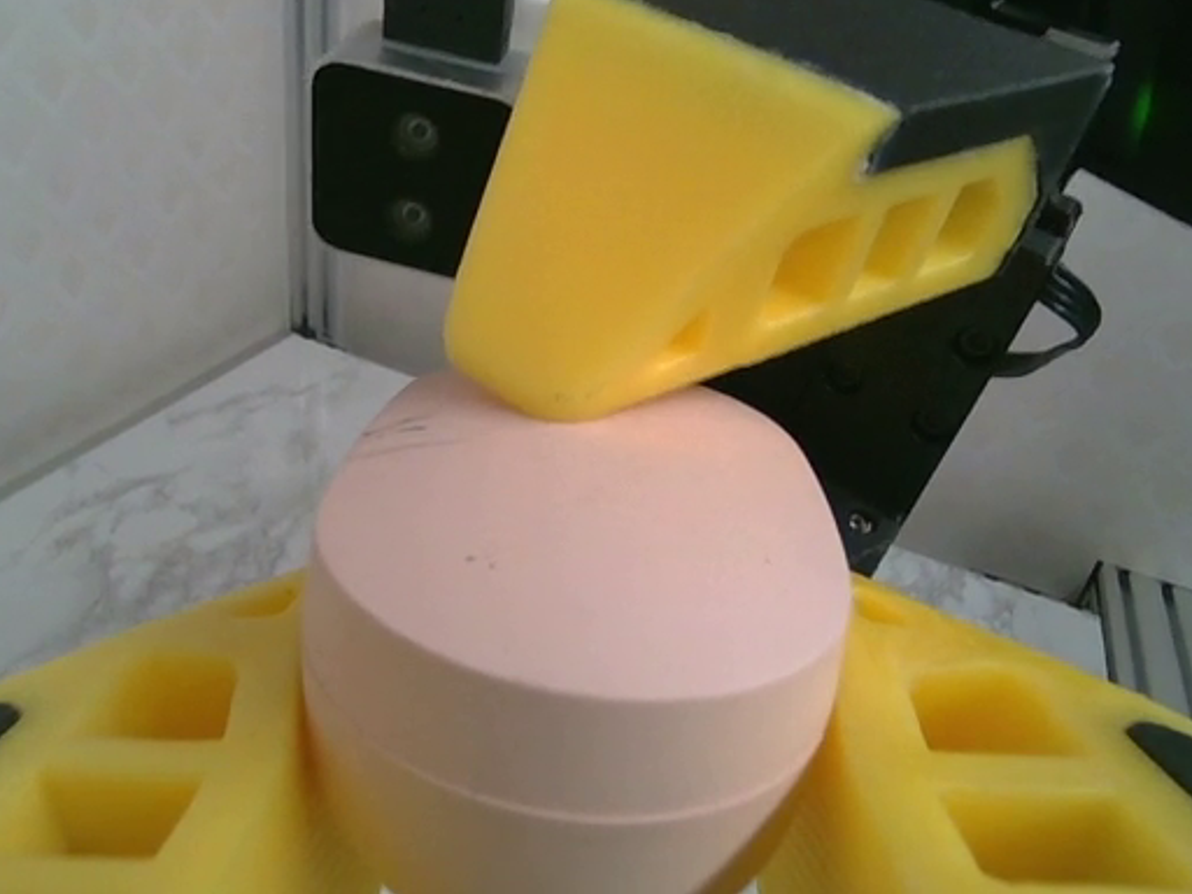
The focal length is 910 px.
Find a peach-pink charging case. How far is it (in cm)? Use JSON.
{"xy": [573, 629], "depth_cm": 6.1}
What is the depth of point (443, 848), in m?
0.07
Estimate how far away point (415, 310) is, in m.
0.88
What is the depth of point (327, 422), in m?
0.74
